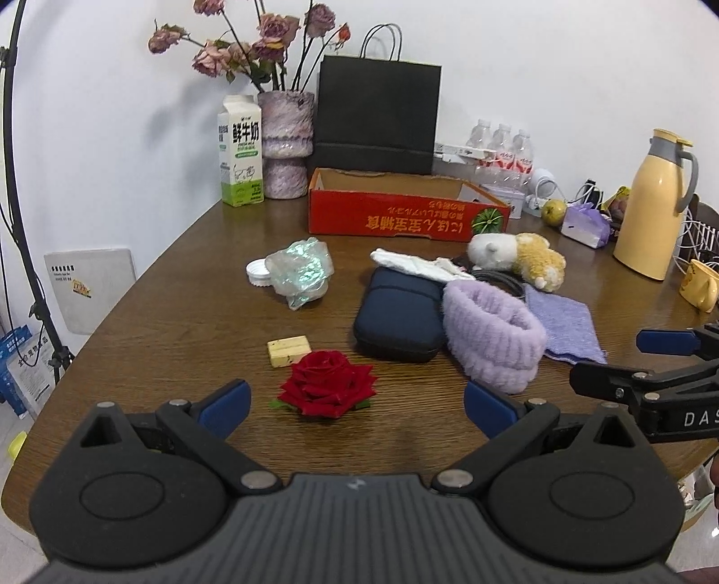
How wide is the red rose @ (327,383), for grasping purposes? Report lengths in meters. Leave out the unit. 0.049
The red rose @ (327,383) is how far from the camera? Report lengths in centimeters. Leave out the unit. 19.5
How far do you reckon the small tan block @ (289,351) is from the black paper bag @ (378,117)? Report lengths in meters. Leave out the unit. 0.564
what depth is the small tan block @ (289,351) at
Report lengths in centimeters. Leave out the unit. 24.7
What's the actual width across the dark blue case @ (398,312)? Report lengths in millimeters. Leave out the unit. 72
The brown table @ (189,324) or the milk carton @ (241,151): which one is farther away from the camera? milk carton
